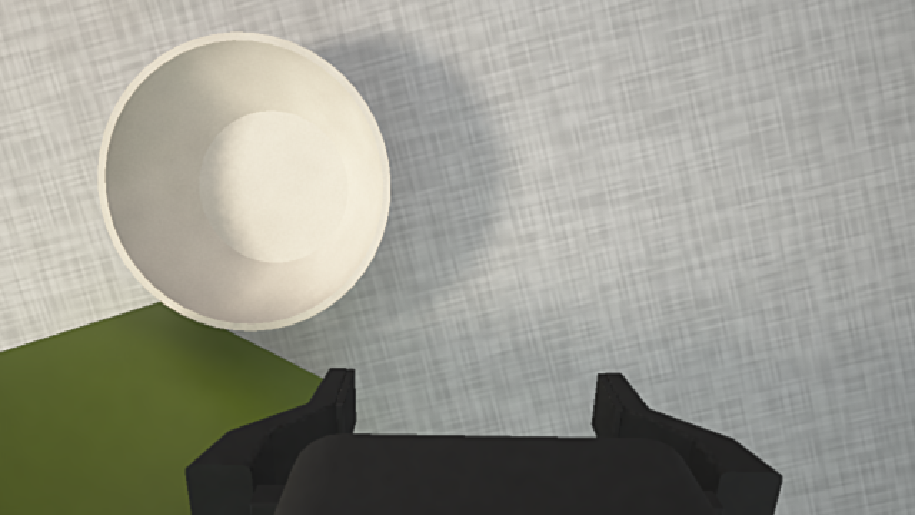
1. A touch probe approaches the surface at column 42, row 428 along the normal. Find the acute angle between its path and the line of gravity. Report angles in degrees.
Around 90 deg
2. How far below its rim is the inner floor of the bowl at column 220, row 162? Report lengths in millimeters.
Around 31 mm
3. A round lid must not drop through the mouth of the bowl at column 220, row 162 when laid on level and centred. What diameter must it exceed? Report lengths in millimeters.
Around 103 mm
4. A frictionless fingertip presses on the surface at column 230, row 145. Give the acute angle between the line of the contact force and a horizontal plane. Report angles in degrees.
Around 90 deg
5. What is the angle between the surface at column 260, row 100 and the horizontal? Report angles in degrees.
Around 50 deg
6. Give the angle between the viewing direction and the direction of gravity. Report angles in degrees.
Around 6 deg
